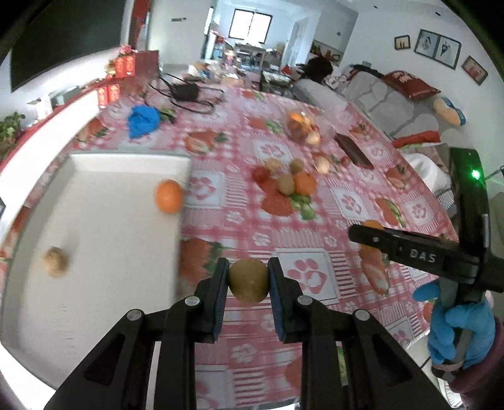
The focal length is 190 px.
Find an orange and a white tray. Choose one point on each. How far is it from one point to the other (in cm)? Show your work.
Orange: pixel (168, 191), depth ≈ 18.9 cm
White tray: pixel (97, 211), depth ≈ 18.4 cm
Difference across the image ≈ 10.3 cm
Depth difference = 18.9 - 18.4 = 0.5 cm
Distance = √(difference across the image² + depth difference²) = √(10.3² + 0.5²) = 10.3 cm
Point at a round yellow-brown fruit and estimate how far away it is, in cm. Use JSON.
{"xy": [247, 276], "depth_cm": 10.2}
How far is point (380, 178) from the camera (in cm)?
41.0
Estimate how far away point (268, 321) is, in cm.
15.9
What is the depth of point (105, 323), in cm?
11.7
